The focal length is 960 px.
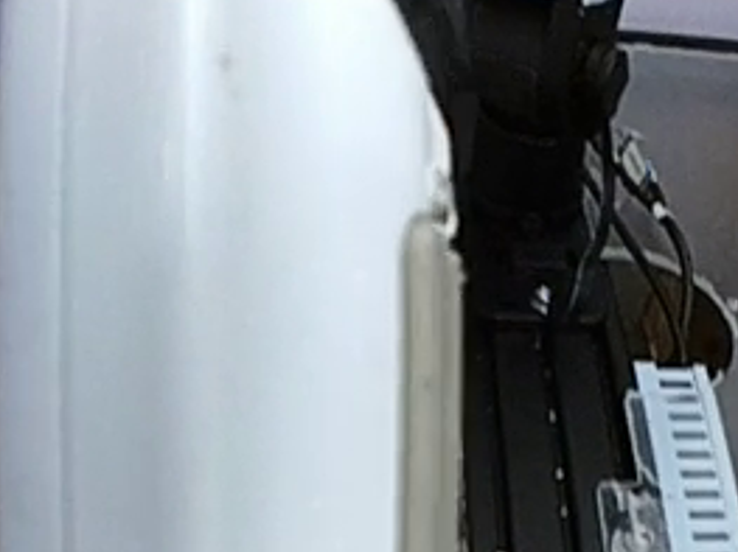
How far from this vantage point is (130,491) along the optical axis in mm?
41

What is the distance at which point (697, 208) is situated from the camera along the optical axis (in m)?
0.558

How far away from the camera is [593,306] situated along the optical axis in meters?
0.489

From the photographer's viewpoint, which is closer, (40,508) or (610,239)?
(40,508)

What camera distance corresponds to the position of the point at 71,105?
0.145 ft

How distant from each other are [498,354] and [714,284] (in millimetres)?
139

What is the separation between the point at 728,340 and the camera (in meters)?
0.480

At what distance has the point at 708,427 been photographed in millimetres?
439

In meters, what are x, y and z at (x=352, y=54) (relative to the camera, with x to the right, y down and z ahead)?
(-0.001, -0.011, 0.047)

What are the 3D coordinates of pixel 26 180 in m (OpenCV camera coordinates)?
(-0.017, -0.005, 0.046)

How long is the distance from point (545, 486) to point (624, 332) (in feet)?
0.362

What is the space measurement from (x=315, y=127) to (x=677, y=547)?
39.0 centimetres

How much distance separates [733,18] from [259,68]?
2.452ft

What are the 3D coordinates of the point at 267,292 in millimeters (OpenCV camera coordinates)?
(-5, 1, 44)

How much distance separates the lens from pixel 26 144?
0.151 ft

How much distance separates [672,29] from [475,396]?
40.9cm

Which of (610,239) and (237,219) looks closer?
(237,219)

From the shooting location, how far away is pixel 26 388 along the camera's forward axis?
0.043 meters

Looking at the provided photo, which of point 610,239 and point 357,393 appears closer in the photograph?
point 357,393

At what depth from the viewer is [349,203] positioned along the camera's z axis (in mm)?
46
